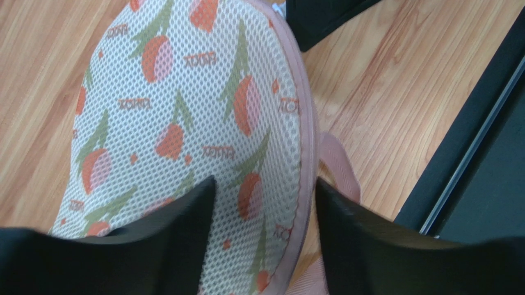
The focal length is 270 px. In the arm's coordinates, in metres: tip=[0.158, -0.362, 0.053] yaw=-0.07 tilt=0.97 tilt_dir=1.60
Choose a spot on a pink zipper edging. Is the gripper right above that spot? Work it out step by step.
Pink zipper edging: pixel (306, 141)
Where the gripper would land: (264, 184)
Gap right in the picture ≈ 0.023 m
Gap up in the picture ≈ 0.019 m
Picture right, in the arm's axes = (cos(yaw), sin(yaw)) = (cos(-0.07), sin(-0.07)) = (0.998, -0.070)
Picture up, in the arm's axes = (-sin(yaw), cos(yaw)) = (0.070, 0.998)
Move = gap right × picture right + gap up × picture up = 0.023 × (0.998, -0.070) + 0.019 × (0.070, 0.998) = (0.024, 0.017) m
Target = tip + move = (0.158, -0.362) + (0.024, 0.017) = (0.182, -0.345) m
Length of the move = √(0.024² + 0.017²) = 0.029 m
Lined up (within 0.02 m)? 0.029 ≥ 0.02, so no
